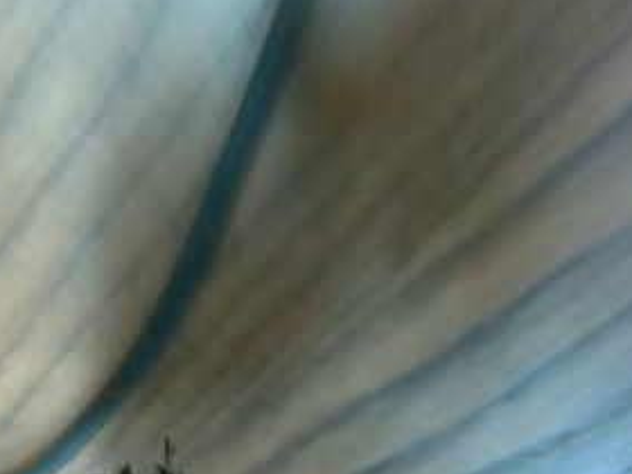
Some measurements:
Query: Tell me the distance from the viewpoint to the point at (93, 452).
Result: 11.8cm from the camera.
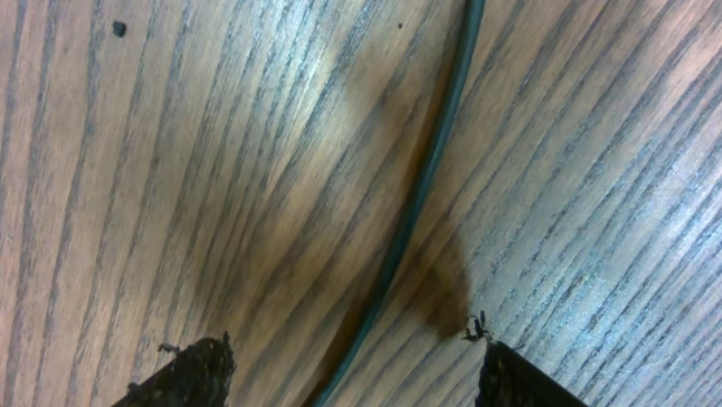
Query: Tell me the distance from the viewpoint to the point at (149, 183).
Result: 10.5cm from the camera.
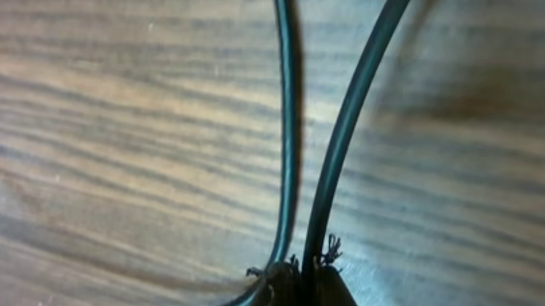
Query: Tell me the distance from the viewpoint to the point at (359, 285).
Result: 14.6cm from the camera.
